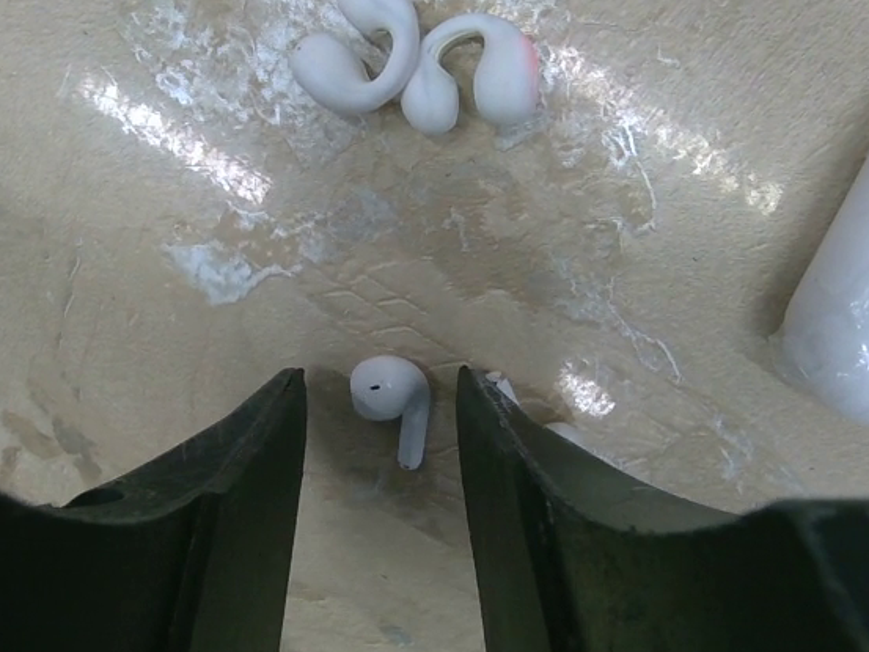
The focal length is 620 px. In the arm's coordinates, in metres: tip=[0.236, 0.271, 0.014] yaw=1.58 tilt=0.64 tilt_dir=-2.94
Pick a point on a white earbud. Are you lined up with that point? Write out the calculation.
White earbud: at (390, 388)
Spot straight below the gripper: (380, 382)
Error right in the picture ≈ 0.003 m
Error up in the picture ≈ -0.002 m
Picture right, in the arm's axes = (cos(yaw), sin(yaw)) = (cos(1.58), sin(1.58)) = (-0.009, 1.000)
Picture up, in the arm's axes = (-sin(yaw), cos(yaw)) = (-1.000, -0.009)
Move = error right × picture right + error up × picture up = 0.003 × (-0.009, 1.000) + (-0.002) × (-1.000, -0.009) = (0.002, 0.003) m
New position = tip + move = (0.236, 0.271) + (0.002, 0.003) = (0.238, 0.274) m
Length of the move = √(0.002² + 0.003²) = 0.004 m
Lined up (within 0.02 m)? 0.004 < 0.02, so yes
